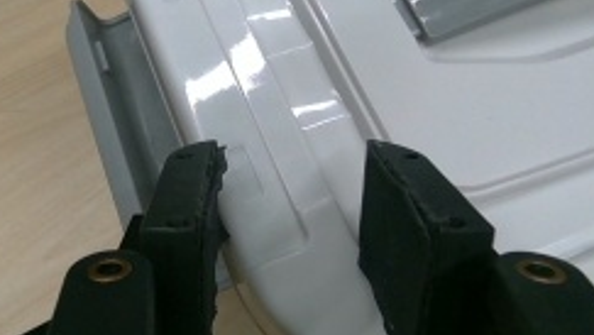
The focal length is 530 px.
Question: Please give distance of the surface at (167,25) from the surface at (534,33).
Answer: about 10.2 centimeters

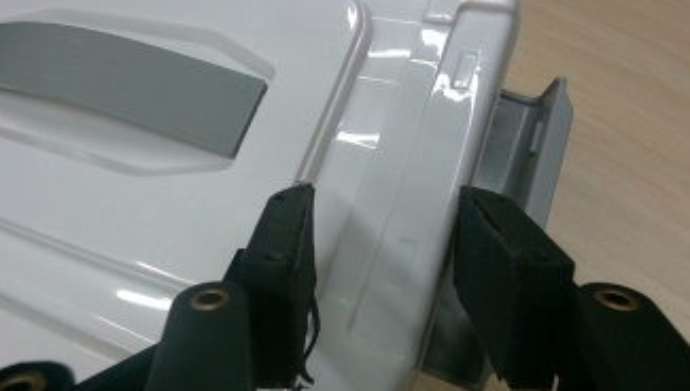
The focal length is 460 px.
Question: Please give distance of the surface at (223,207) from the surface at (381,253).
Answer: about 5.5 centimeters

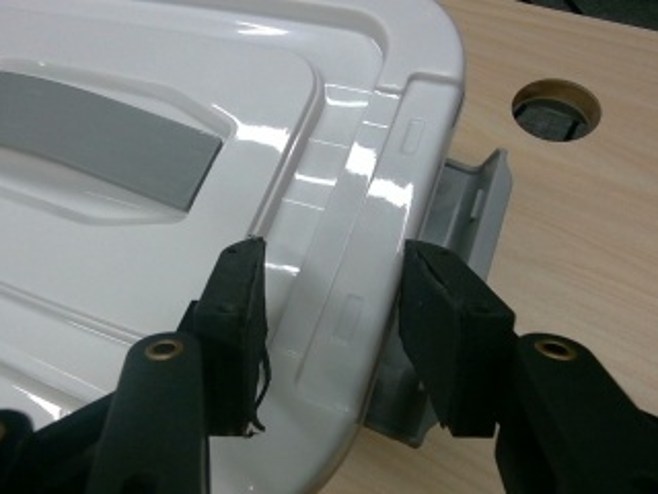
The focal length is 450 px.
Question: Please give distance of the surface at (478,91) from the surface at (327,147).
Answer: about 18.8 centimeters

